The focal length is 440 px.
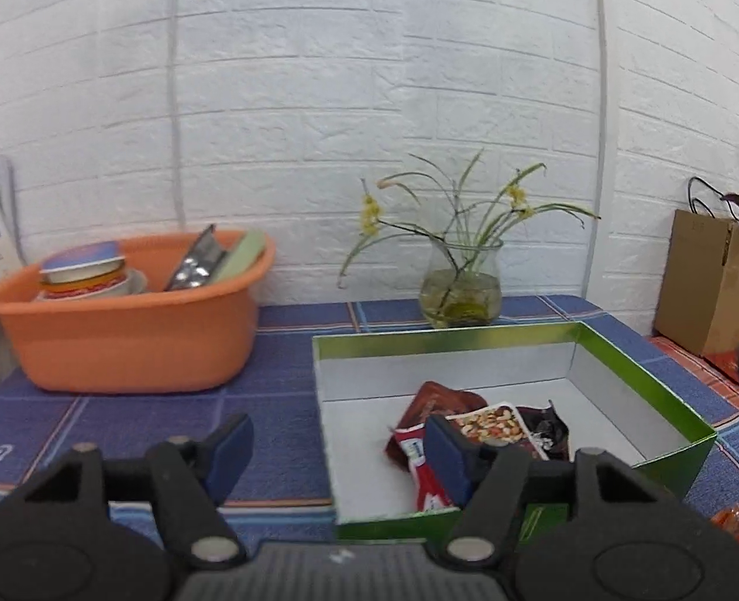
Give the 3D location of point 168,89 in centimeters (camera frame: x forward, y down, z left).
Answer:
(51.1, -29.8, 27.5)

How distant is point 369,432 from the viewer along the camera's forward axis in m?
0.365

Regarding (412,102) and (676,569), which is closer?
(676,569)

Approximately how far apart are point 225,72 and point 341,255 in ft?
1.037

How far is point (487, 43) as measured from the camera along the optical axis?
554 mm

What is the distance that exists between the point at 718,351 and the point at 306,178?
81.6 cm

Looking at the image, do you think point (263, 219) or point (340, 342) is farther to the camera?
point (263, 219)

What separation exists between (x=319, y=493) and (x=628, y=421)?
0.282m

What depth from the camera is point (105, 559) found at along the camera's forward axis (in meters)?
0.047

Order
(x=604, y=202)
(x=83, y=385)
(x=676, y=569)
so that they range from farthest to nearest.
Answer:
(x=604, y=202)
(x=83, y=385)
(x=676, y=569)

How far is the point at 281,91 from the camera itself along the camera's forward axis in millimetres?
541

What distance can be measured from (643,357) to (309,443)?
0.445 metres

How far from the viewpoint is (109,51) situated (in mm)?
469

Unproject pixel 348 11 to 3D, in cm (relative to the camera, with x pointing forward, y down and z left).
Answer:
(51.2, -40.5, 2.4)

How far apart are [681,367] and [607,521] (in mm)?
555

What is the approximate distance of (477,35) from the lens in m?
0.548

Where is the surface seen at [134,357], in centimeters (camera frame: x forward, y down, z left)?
(36.4, 5.2, 22.0)

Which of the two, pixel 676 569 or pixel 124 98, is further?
pixel 124 98

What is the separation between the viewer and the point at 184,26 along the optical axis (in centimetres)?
48.0

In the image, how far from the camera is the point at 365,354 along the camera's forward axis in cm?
39.4

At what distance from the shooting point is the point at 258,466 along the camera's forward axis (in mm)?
319

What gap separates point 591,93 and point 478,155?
10.28 inches

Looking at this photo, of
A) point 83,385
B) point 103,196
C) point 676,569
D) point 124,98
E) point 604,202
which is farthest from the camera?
point 604,202
